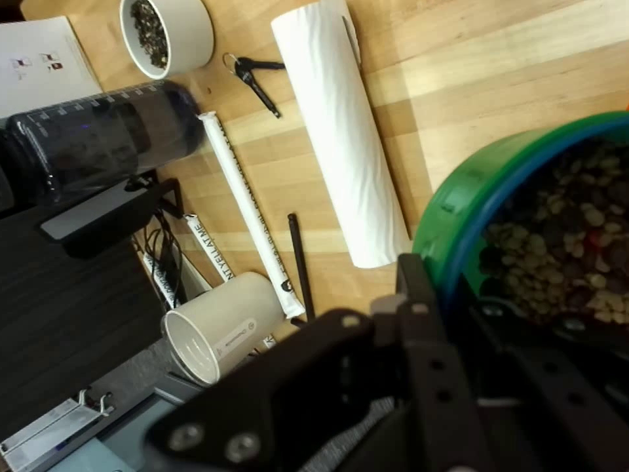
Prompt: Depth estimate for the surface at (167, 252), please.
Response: The surface at (167, 252) sits about 75.9 centimetres away.

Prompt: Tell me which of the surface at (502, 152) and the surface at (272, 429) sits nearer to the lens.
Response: The nearer one is the surface at (272, 429).

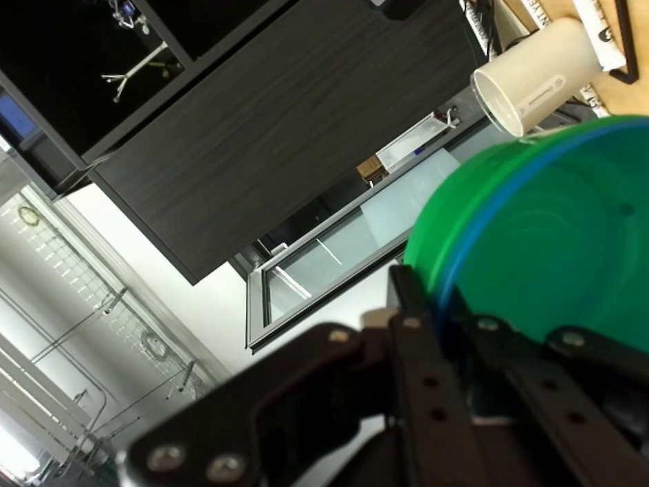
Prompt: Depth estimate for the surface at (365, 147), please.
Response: The surface at (365, 147) sits about 107.0 centimetres away.

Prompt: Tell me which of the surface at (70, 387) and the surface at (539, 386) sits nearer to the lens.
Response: The nearer one is the surface at (539, 386).

